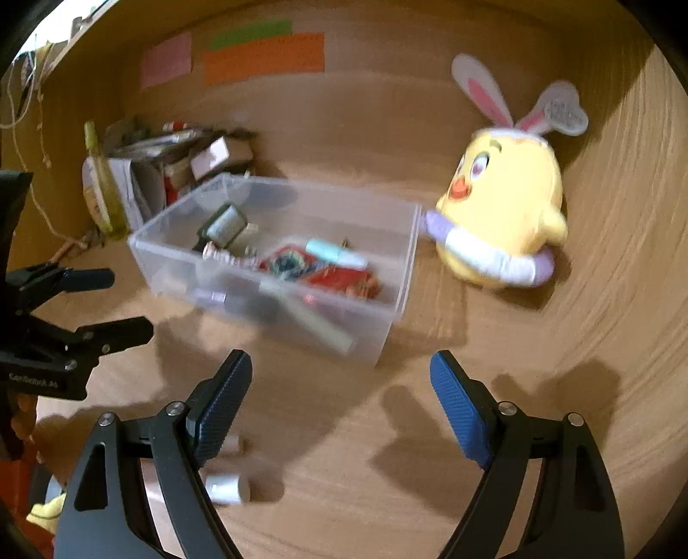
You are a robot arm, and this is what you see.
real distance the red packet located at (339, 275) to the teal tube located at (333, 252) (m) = 0.050
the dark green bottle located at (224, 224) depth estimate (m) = 0.273
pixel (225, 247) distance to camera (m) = 0.286
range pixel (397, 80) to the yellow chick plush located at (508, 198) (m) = 0.213
